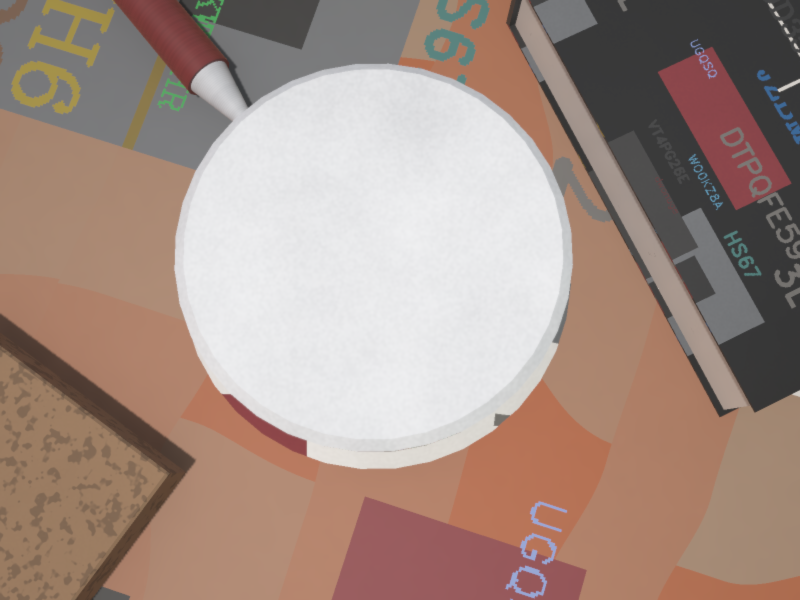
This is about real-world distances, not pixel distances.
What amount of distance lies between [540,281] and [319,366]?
4.0 cm

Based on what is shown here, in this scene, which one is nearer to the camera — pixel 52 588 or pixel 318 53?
pixel 52 588

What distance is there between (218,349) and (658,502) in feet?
0.549

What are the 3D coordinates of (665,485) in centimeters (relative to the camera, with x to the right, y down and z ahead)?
(7.9, 5.6, 27.0)

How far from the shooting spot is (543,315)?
0.153 meters

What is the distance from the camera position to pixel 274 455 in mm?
271

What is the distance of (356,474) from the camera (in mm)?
270

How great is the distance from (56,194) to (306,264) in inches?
6.42

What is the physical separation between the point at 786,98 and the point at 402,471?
15.7 cm

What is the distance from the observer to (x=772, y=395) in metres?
0.246

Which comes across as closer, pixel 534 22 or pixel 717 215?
pixel 717 215

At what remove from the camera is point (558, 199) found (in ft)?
0.515

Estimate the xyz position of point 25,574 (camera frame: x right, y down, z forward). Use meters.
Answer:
(-0.102, 0.075, 0.245)

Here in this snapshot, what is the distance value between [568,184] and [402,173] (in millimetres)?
140

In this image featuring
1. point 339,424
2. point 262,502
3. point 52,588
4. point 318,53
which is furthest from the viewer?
point 318,53

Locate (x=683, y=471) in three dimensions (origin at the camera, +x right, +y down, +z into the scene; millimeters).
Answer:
(85, 51, 270)

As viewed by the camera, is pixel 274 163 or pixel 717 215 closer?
pixel 274 163

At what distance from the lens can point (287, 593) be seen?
264 mm

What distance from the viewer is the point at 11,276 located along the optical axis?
0.281m

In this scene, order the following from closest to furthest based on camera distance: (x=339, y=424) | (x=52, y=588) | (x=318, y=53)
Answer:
(x=339, y=424) → (x=52, y=588) → (x=318, y=53)

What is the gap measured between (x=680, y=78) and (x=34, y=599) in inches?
9.15

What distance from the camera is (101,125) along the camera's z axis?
0.950 ft

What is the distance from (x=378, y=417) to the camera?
15.0 cm
